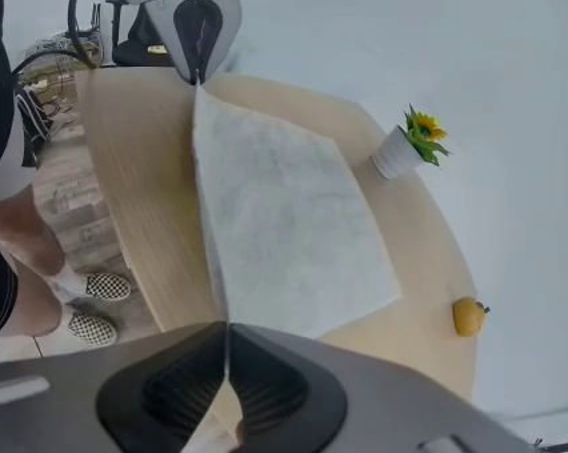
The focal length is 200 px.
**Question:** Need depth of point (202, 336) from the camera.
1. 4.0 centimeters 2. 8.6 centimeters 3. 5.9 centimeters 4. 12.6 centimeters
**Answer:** 2

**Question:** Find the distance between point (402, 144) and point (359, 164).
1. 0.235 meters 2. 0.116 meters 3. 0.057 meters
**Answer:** 2

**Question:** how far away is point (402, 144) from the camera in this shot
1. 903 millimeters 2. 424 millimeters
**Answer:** 2

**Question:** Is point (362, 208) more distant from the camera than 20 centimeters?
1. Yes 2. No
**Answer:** 1

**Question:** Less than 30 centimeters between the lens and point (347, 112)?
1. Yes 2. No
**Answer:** 2

